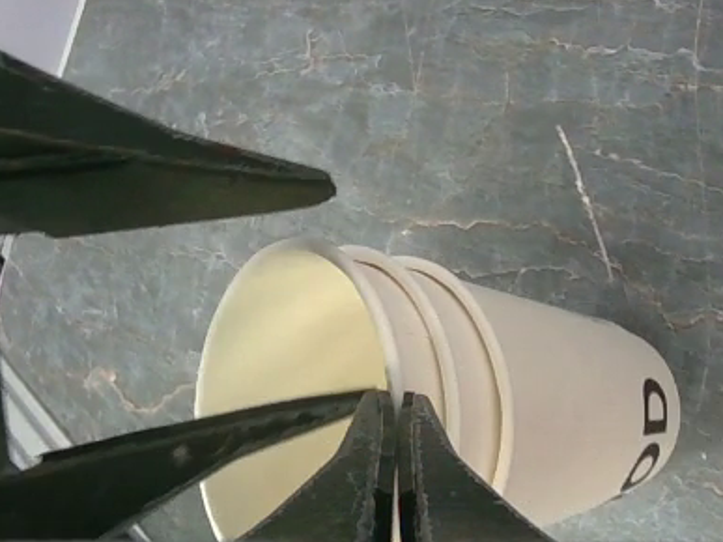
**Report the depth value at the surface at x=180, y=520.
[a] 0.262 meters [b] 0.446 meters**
[b] 0.446 meters

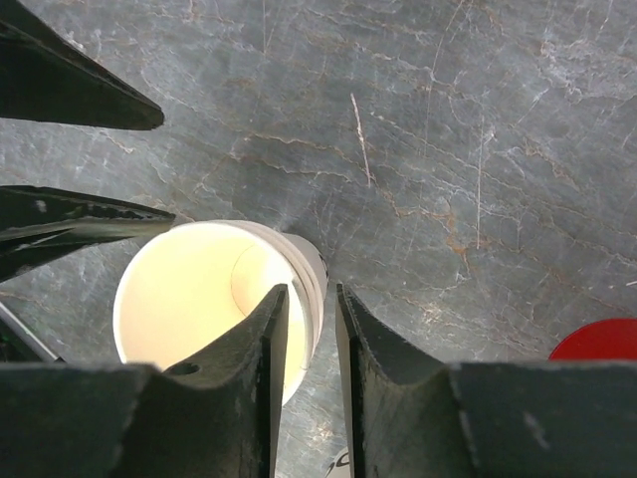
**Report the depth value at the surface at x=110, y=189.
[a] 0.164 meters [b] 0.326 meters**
[b] 0.326 meters

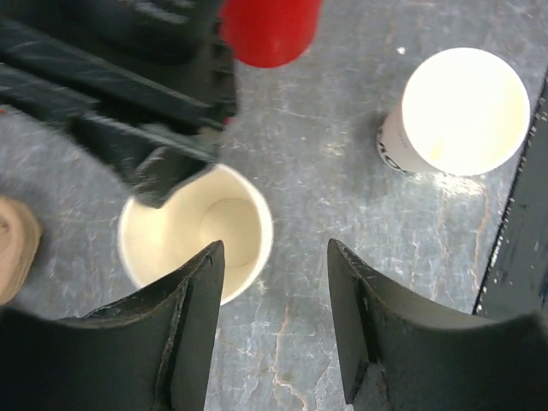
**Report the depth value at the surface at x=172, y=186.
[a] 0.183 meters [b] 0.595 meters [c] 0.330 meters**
[a] 0.183 meters

